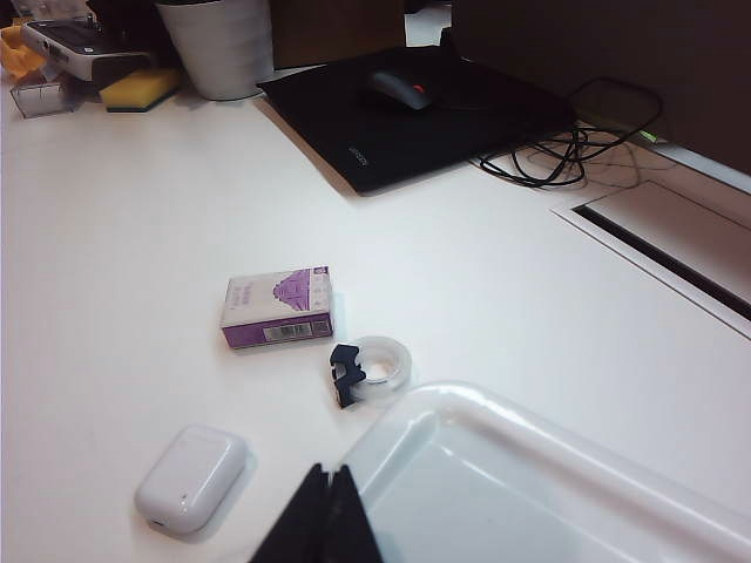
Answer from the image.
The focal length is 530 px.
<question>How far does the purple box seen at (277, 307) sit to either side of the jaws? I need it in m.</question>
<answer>Left 0.067 m.</answer>
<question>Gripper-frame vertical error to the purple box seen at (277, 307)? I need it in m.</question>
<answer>Down 0.124 m.</answer>
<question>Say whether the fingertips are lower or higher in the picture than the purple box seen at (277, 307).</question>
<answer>Lower.</answer>
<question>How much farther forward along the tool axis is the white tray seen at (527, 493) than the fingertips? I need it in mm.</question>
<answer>About 112 mm.</answer>
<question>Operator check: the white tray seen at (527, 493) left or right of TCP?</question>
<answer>Right.</answer>
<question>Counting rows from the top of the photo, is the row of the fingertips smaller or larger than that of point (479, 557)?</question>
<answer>Smaller.</answer>
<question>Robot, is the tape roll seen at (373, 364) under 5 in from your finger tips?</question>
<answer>No.</answer>
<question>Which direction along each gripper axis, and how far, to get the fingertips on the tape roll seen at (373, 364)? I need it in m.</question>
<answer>Left 0.001 m / down 0.142 m / forward 0.199 m.</answer>
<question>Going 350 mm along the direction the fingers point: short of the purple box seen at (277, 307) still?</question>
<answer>No.</answer>
